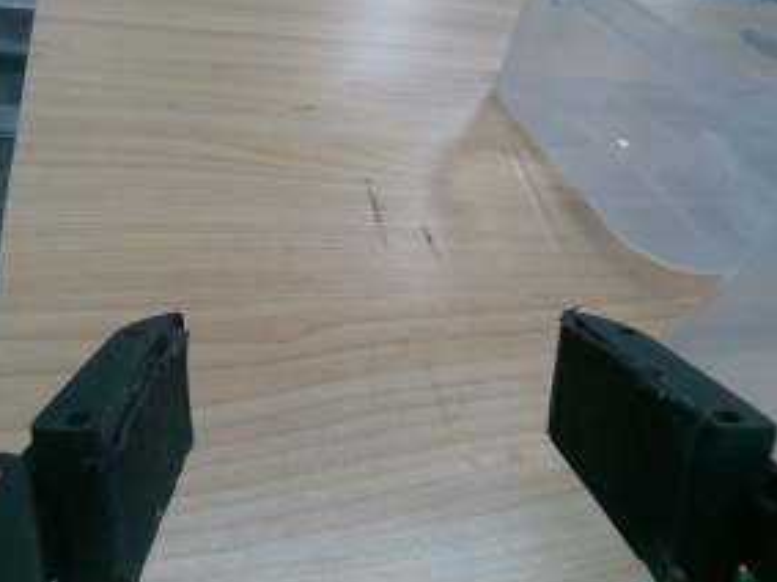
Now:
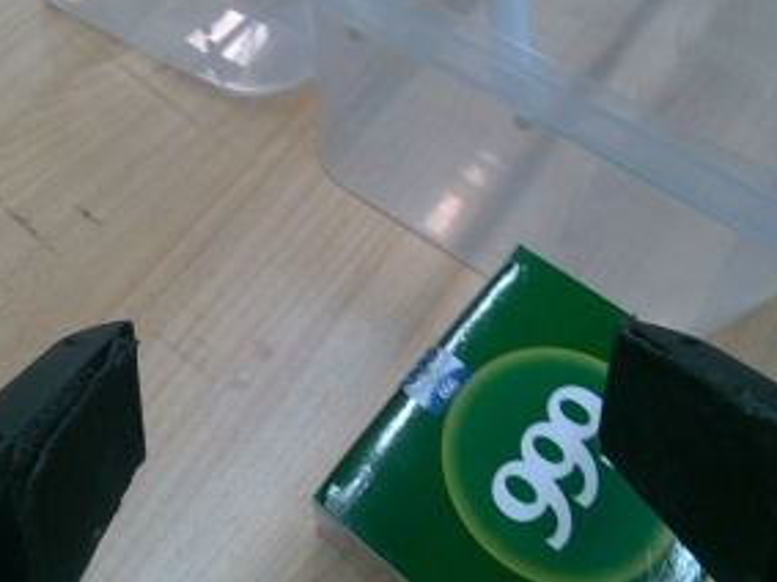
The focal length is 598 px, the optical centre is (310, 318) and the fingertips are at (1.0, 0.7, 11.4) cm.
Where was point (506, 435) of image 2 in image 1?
out of view
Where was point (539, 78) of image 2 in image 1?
out of view
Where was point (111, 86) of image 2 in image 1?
[506, 174]
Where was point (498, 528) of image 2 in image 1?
out of view
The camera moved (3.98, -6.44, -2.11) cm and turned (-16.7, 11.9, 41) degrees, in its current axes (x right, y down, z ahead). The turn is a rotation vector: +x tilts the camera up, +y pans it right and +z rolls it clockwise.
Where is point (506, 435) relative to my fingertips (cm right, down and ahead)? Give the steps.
In image 1: out of view, so can't triangulate
Depth ≈ 13.8 cm
Right of the camera = (x - centre x) · depth / focal length = (506 - 310) · 13.8 / 598 = 4.5 cm
Down from the camera = (y - centre y) · depth / focal length = (435 - 318) · 13.8 / 598 = 2.7 cm
Offset = (right, down, depth) - fingertips = (4.5, 2.7, 13.8) - (1.0, 0.7, 11.4) = (3.5, 2.0, 2.4) cm
Between the fingers? no
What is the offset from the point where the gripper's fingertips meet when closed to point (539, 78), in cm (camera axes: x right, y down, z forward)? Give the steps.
In image 1: out of view, so can't triangulate
Depth ≈ 15.8 cm
Right of the camera = (x - centre x) · depth / focal length = (539 - 310) · 15.8 / 598 = 6.1 cm
Down from the camera = (y - centre y) · depth / focal length = (78 - 318) · 15.8 / 598 = -6.3 cm
Offset = (right, down, depth) - fingertips = (6.1, -6.3, 15.8) - (1.0, 0.7, 11.4) = (5.1, -7.0, 4.4) cm
Between the fingers? no
